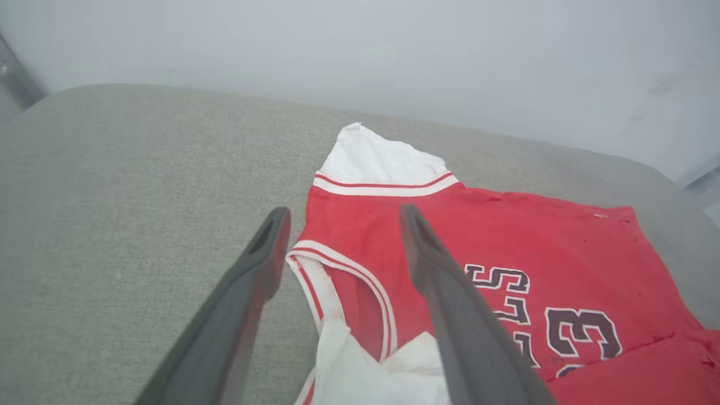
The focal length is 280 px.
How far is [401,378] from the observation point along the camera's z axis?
0.585 ft

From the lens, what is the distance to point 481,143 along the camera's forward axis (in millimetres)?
432

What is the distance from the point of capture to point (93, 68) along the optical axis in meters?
0.542

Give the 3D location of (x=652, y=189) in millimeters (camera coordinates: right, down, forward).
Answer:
(517, -6, 464)

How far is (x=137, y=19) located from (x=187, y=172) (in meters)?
0.418

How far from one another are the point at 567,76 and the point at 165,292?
781 mm

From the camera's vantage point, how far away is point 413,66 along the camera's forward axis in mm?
557

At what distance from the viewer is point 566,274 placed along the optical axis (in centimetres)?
28.7

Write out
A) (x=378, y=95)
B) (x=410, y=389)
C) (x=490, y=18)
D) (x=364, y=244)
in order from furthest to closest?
(x=378, y=95) → (x=490, y=18) → (x=364, y=244) → (x=410, y=389)

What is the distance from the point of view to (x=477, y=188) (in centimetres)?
34.0

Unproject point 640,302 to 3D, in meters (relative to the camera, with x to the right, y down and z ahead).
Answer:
(0.305, 0.119, 0.284)

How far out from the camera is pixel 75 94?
336 mm

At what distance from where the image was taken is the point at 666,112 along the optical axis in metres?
0.660

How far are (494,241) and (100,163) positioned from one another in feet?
1.346

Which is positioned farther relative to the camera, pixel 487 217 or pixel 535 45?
pixel 535 45

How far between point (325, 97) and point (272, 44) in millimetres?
143

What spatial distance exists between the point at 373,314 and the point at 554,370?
0.526 ft

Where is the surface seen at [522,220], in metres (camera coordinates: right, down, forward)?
(0.194, 0.033, 0.326)

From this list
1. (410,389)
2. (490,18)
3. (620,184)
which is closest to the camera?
(410,389)

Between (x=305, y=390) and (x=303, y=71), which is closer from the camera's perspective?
(x=305, y=390)

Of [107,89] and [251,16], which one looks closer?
[107,89]

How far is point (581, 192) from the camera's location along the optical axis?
0.397 m

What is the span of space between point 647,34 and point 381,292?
74.7 cm
